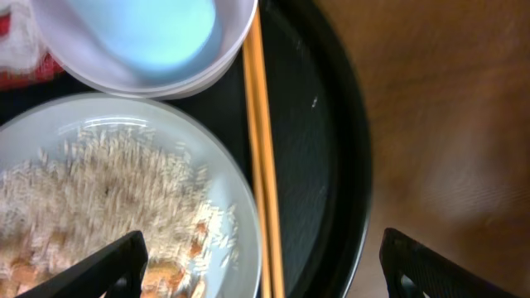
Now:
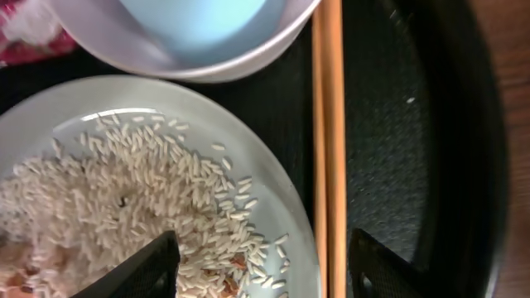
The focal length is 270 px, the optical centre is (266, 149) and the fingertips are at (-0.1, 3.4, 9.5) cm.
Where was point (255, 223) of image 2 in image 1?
[212, 197]
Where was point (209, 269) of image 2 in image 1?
[179, 233]
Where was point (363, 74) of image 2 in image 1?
[281, 85]
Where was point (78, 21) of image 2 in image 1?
[65, 47]
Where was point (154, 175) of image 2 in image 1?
[130, 167]
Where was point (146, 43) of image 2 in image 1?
[117, 67]
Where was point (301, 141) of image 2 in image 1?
[241, 138]
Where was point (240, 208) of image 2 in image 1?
[200, 186]
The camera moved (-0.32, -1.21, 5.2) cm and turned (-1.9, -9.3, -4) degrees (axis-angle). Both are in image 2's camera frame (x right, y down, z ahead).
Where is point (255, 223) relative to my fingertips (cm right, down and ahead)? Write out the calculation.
In image 1: (212, 197)
Lens distortion: small
Without the rotation = (212, 197) rotated by (1.9, 9.3, 4) degrees = (254, 185)
Shift in y = 185 - 223 = -38 px
Pixels from centre = 185 - 149 = 36 px
Depth = (focal length × move down - pixels from centre × move ahead) / shift = (270 × (-1.21) - 36 × 5.2) / (-38) = (-326.7 - 187.2) / (-38) = -513.9 / (-38) = 13.5 cm
Right of the camera = (x - centre x) × depth / focal length = (255 - 266) × 13.5 / 270 = -0.6 cm
Down from the camera = (y - centre y) × depth / focal length = (223 - 149) × 13.5 / 270 = 3.7 cm
From the fingertips = (right, down, depth) - fingertips = (-0.6, 3.7, 13.5) - (-0.1, 3.4, 9.5) = (-0.5, 0.3, 4.0) cm
Is that point where the fingertips would close? no
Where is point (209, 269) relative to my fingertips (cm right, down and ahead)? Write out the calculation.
In image 1: (179, 233)
Lens distortion: small
Without the rotation = (179, 233) rotated by (1.9, 9.3, 4) degrees = (221, 216)
Shift in y = 216 - 269 = -53 px
Pixels from centre = 216 - 149 = 67 px
Depth = (focal length × move down - pixels from centre × move ahead) / shift = (270 × (-1.21) - 67 × 5.2) / (-53) = (-326.7 - 348.4) / (-53) = -675.1 / (-53) = 12.7 cm
Right of the camera = (x - centre x) × depth / focal length = (209 - 266) × 12.7 / 270 = -2.7 cm
Down from the camera = (y - centre y) × depth / focal length = (269 - 149) × 12.7 / 270 = 5.6 cm
From the fingertips = (right, down, depth) - fingertips = (-2.7, 5.6, 12.7) - (-0.1, 3.4, 9.5) = (-2.6, 2.2, 3.2) cm
Is that point where the fingertips would close? no
